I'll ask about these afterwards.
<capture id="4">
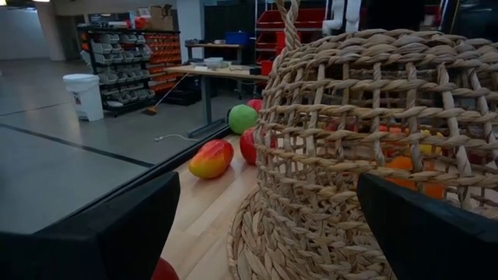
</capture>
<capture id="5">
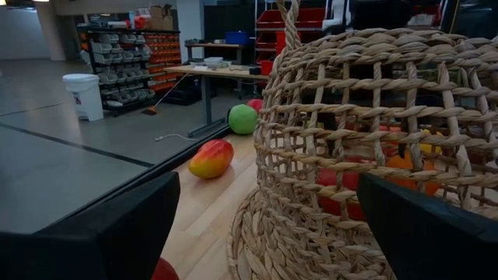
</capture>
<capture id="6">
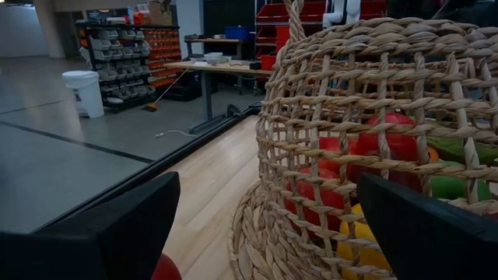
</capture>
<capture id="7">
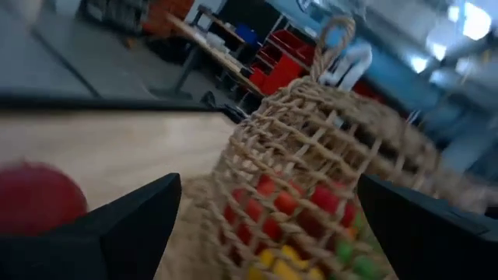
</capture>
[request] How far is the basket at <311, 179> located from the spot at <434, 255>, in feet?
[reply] 0.4
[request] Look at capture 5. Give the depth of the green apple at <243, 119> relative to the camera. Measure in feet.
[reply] 2.1
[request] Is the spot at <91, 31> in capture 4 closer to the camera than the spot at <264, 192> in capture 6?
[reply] nope
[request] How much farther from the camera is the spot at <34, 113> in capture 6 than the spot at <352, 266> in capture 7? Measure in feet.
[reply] 11.8
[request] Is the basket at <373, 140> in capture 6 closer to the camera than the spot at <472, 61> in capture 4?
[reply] nope
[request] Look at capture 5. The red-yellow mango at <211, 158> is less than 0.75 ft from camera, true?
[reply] nope
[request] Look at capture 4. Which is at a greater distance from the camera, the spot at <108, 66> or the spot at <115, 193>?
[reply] spot at <108, 66>
